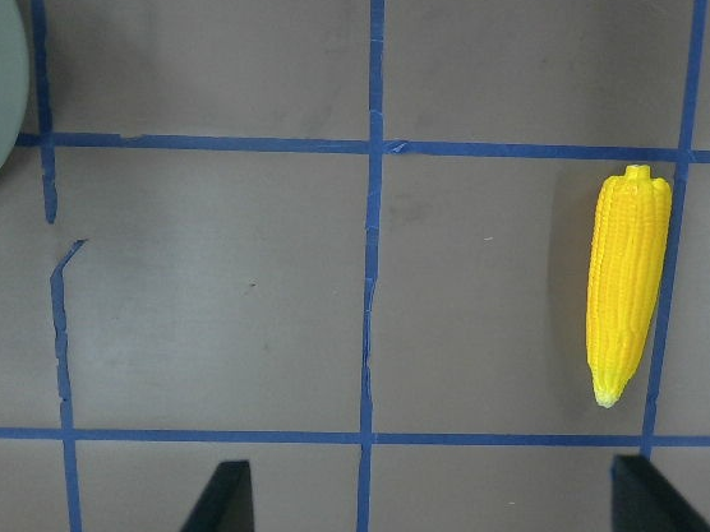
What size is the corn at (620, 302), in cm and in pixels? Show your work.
Physical size ≈ 18.8 cm
Endpoints: (606, 406), (639, 164)
Size in pixels = sqrt((639 - 606)^2 + (406 - 164)^2) = 244 px
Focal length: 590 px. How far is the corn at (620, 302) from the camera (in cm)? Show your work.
Distance = focal length * physical size / size in pixels = 590 * 18.8 / 244 = 45.5 cm
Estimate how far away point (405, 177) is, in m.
0.453
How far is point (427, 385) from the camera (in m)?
0.488
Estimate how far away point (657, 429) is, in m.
0.503
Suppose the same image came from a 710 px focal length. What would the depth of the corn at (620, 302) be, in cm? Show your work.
Distance = focal length * physical size / size in pixels = 710 * 18.8 / 244 = 54.7 cm
